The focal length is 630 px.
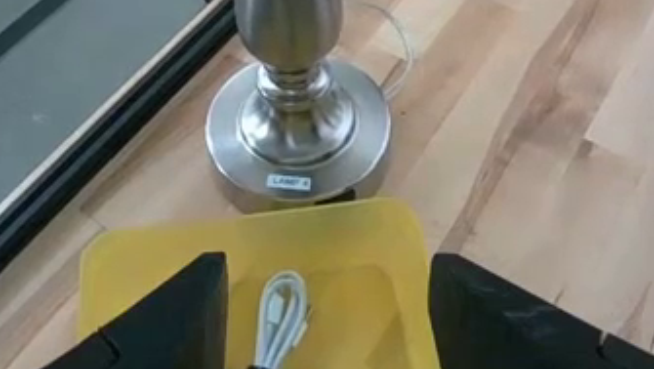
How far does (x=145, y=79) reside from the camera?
472mm

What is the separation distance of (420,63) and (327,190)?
0.508 feet

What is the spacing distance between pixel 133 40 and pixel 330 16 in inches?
61.41

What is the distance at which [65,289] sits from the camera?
15.58 inches

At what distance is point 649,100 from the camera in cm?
47.4

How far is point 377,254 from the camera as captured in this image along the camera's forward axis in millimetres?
396

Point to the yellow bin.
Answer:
[131, 282]

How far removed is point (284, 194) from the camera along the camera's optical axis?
397 millimetres

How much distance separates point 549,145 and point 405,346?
0.180 m

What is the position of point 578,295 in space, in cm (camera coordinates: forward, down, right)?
(39.5, 6.7, 15.1)

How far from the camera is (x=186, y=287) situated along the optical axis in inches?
3.47

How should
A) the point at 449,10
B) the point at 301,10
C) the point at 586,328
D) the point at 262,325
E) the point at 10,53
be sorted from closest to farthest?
the point at 586,328 → the point at 301,10 → the point at 262,325 → the point at 449,10 → the point at 10,53

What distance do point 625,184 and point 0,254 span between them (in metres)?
0.417

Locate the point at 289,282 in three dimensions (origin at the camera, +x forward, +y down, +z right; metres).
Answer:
(0.377, 0.058, -0.023)

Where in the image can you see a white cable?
(278, 325)

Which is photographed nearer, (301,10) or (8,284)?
(301,10)

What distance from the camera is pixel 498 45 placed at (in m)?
0.503

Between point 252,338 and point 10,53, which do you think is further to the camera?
point 10,53

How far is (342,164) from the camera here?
40.6cm
